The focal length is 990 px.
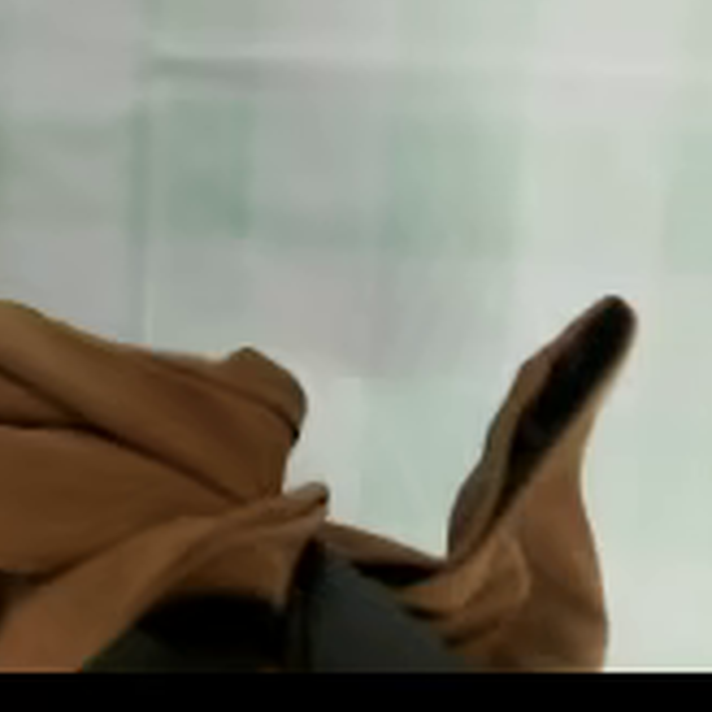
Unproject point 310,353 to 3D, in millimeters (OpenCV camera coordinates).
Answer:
(-14, -1, 313)

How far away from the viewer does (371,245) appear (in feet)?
1.012

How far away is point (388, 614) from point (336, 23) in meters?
0.209

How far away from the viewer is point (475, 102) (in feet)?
0.996

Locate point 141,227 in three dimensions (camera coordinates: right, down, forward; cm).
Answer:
(-6.8, -4.1, 31.3)

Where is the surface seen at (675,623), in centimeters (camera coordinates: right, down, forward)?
(9.8, 8.2, 31.8)

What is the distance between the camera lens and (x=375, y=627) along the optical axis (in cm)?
14.4

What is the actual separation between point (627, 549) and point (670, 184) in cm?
11.1

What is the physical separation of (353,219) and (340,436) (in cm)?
6.8

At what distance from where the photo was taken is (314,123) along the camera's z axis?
30.7 centimetres

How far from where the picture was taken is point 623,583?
12.48 inches

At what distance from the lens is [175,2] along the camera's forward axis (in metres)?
0.307

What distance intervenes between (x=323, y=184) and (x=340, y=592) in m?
0.175

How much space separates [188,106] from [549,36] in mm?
110

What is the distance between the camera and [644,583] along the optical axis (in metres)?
0.314

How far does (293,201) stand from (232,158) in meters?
0.023

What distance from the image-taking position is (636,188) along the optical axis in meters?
0.303

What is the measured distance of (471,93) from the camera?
0.304 metres
